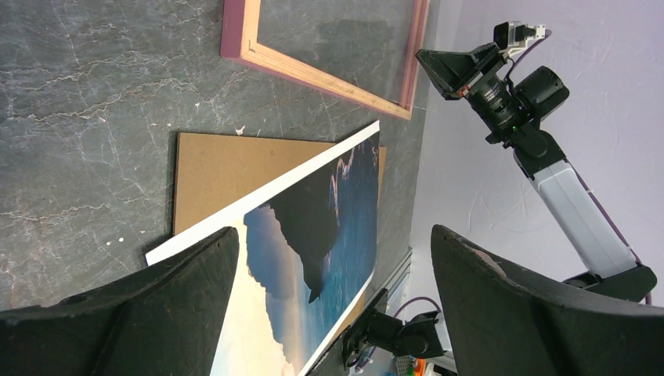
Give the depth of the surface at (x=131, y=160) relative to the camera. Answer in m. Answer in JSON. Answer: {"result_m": 0.202}
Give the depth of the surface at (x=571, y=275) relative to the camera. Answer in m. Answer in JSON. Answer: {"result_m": 0.750}
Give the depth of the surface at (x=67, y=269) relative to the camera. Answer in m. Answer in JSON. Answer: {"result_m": 0.182}
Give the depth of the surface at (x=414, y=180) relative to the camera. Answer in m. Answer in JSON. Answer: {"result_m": 0.812}
